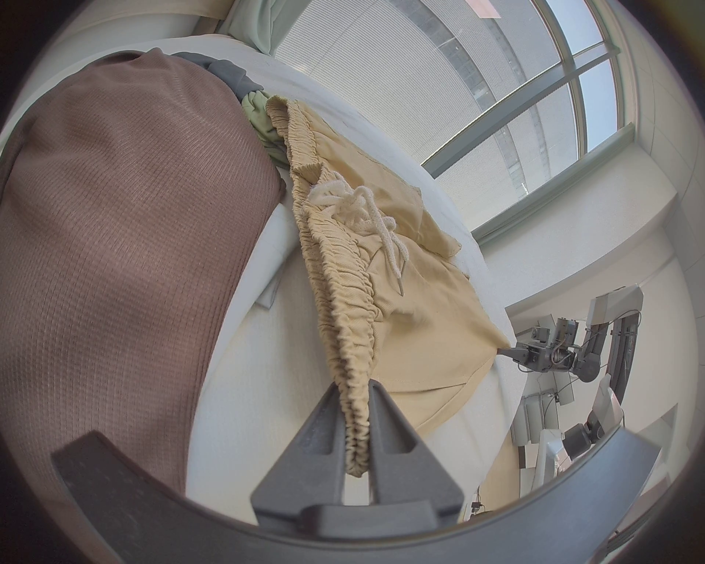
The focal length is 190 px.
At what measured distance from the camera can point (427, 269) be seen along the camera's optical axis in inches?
9.83

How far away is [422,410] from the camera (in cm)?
14.7

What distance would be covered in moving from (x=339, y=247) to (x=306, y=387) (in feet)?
0.29

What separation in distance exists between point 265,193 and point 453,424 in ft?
1.03

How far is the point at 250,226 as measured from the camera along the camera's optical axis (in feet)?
0.37

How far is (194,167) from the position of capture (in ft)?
0.26

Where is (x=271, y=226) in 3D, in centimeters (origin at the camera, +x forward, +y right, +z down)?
(13.3, -6.1, -4.3)

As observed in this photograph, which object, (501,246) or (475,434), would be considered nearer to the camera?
(475,434)

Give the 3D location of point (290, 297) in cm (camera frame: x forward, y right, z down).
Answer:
(13.4, -4.5, 1.1)

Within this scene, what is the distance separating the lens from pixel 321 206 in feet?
0.40

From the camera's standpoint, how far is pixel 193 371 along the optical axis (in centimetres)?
6.4

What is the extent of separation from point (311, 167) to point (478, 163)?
5.664 ft

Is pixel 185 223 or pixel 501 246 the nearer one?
pixel 185 223

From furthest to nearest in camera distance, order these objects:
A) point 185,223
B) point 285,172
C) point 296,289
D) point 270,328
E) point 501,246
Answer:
point 501,246
point 285,172
point 296,289
point 270,328
point 185,223

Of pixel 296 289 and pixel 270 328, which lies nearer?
pixel 270 328

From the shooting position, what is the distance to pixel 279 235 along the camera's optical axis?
135 millimetres

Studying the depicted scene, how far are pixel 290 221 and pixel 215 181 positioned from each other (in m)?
0.07

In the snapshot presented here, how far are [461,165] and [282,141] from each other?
5.198 ft

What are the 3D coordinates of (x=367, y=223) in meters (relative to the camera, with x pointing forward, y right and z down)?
(0.132, 0.010, -0.042)

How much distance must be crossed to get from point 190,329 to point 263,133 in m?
0.21

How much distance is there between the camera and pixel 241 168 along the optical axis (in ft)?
0.38

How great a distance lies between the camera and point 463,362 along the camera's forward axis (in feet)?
0.73

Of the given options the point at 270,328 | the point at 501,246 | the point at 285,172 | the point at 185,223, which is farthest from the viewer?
the point at 501,246
